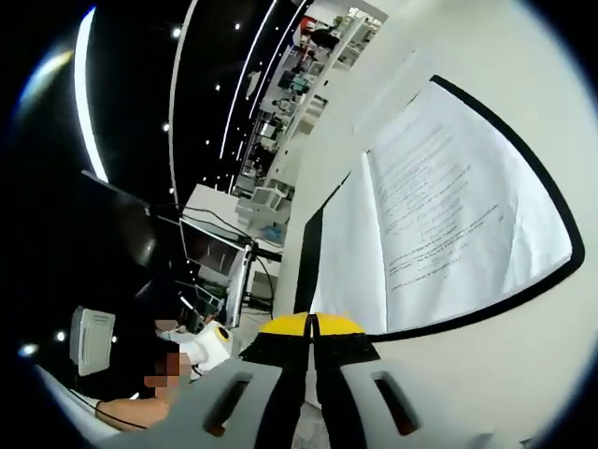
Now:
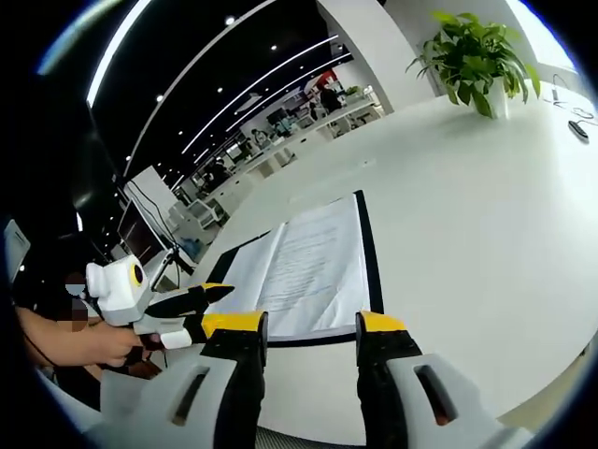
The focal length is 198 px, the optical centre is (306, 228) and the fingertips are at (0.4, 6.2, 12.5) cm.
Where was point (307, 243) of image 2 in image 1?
[417, 159]
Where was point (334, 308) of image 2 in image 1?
[524, 240]
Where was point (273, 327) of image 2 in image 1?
[433, 305]
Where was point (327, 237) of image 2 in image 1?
[439, 139]
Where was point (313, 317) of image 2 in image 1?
[496, 267]
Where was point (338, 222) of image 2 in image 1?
[438, 117]
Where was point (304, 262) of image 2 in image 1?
[430, 185]
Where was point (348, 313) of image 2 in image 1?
[548, 242]
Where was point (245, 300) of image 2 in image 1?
[363, 278]
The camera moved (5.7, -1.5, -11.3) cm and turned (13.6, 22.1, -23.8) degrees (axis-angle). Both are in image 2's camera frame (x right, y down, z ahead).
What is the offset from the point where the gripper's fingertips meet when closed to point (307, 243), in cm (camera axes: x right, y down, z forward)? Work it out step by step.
In image 1: (417, 159)
Lens distortion: too large to triangulate
Estimated depth ≈ 36.1 cm
Right of the camera = (x - centre x) * depth / focal length = (307 - 306) * 36.1 / 198 = 0.2 cm
Down from the camera = (y - centre y) * depth / focal length = (243 - 228) * 36.1 / 198 = 2.7 cm
From the fingertips = (right, down, depth) - fingertips = (0.2, 2.7, 36.1) - (0.4, 6.2, 12.5) = (-0.2, -3.5, 23.6) cm
If I closed now, would that point be between the fingertips? no
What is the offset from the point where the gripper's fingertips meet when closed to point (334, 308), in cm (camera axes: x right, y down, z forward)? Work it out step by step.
In image 1: (524, 240)
Lens distortion: too large to triangulate
Estimated depth ≈ 21.6 cm
Right of the camera ≈ 3.3 cm
Down from the camera ≈ 9.3 cm
From the fingertips = (right, down, depth) - fingertips = (3.3, 9.3, 21.6) - (0.4, 6.2, 12.5) = (2.9, 3.1, 9.1) cm
If I closed now, would that point be between the fingertips? no
